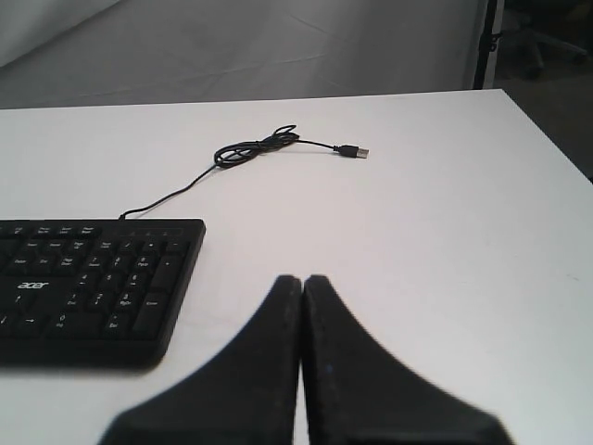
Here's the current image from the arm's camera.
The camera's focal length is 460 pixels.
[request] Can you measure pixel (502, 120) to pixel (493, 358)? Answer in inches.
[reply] Roughly 14.0 in.
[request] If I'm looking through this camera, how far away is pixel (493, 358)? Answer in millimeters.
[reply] 287 mm.
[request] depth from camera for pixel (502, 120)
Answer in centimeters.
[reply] Depth: 55.4 cm.
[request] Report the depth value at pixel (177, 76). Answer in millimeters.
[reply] 1042 mm or so.
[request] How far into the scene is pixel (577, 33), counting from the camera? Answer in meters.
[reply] Maybe 2.452 m.
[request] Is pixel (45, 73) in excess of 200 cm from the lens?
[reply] no
